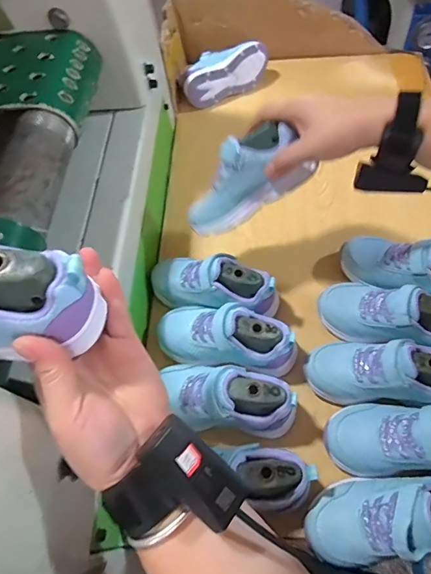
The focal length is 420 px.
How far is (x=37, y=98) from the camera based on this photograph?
43.3cm

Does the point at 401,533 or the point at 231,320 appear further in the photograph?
the point at 231,320

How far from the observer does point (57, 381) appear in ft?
0.870

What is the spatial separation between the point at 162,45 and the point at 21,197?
43.5cm

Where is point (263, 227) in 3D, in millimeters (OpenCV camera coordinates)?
(76, -94, 636)

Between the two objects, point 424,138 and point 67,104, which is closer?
point 424,138

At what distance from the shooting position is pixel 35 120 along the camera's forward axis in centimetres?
41.8

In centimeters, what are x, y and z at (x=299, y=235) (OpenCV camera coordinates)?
(13.4, -8.2, 64.6)

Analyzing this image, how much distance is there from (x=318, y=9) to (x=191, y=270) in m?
0.576

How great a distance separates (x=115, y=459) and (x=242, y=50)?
2.285 feet

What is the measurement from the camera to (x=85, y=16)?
1.566 ft

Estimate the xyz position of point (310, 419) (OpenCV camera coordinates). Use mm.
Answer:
(110, 151, 483)

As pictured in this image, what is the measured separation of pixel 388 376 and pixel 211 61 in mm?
621

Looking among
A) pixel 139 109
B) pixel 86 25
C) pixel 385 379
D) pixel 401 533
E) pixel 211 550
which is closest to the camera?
pixel 211 550

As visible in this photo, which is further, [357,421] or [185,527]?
[357,421]

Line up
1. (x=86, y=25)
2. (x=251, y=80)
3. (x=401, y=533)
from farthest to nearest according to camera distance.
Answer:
(x=251, y=80)
(x=86, y=25)
(x=401, y=533)

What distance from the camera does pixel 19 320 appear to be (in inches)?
10.15

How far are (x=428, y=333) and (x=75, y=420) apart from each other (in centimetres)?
37.9

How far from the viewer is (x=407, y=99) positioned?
1.192ft

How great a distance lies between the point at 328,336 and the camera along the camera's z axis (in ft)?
1.738

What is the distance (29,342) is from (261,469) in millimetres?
246

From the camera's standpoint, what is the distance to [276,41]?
800 millimetres

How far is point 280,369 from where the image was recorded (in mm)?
493
